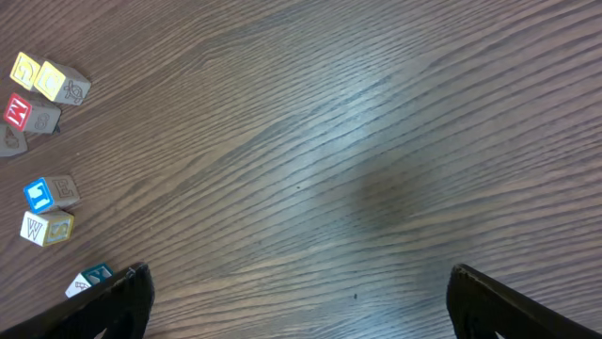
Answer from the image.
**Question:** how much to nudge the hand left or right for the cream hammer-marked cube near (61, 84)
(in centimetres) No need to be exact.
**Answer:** left: 23 centimetres

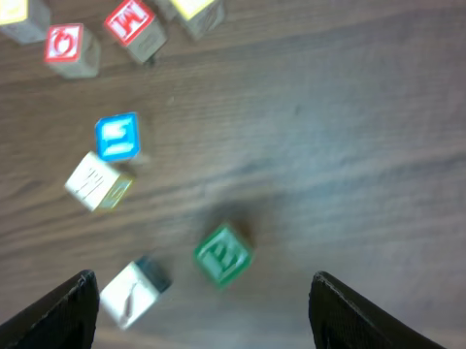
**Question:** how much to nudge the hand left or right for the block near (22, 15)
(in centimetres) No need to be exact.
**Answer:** left: 15 centimetres

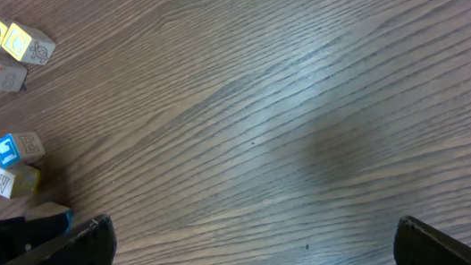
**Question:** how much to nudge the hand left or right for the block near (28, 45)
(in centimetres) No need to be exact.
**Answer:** left: 23 centimetres

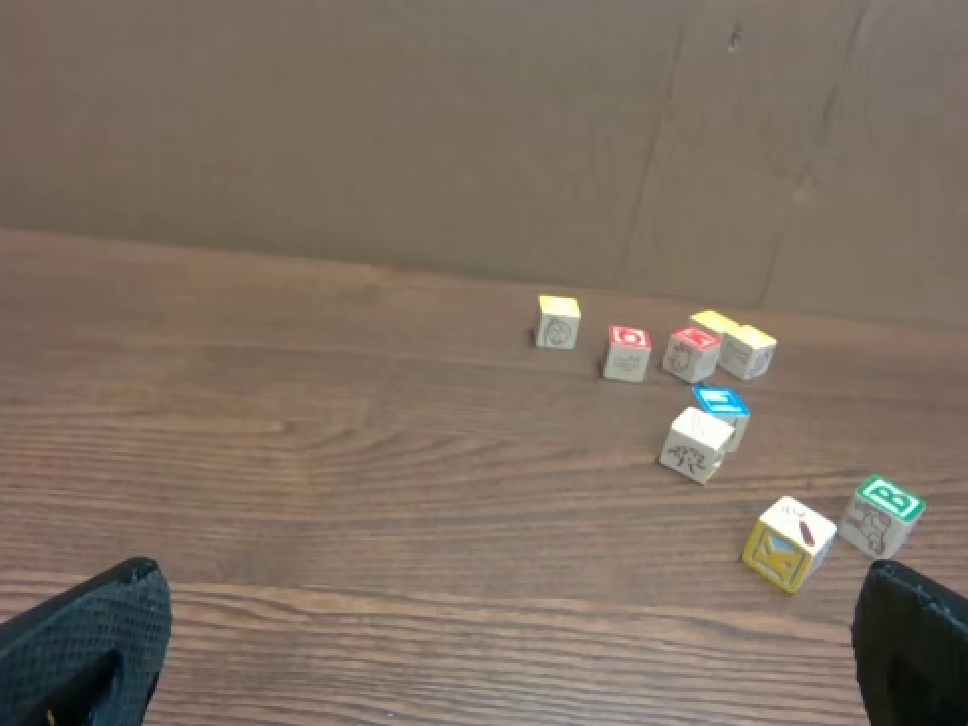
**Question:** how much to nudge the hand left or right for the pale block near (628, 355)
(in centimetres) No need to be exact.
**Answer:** right: 9 centimetres

